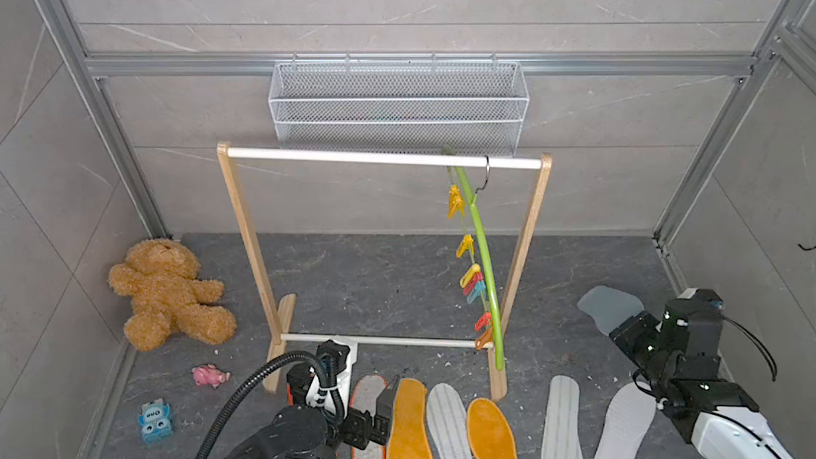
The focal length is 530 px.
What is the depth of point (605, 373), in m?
1.008
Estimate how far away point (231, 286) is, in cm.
113.6
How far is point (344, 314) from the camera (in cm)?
109.3
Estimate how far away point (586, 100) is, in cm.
102.0
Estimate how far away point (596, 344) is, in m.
1.049
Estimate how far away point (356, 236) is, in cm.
123.5
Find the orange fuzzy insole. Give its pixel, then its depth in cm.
(493, 439), 91.4 cm
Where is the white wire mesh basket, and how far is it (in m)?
(493, 97), 0.939 m
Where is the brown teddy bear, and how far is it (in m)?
(163, 282), 1.041 m
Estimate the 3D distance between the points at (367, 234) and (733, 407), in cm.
82.8
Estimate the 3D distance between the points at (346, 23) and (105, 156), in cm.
55.3
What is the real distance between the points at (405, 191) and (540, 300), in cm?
37.5
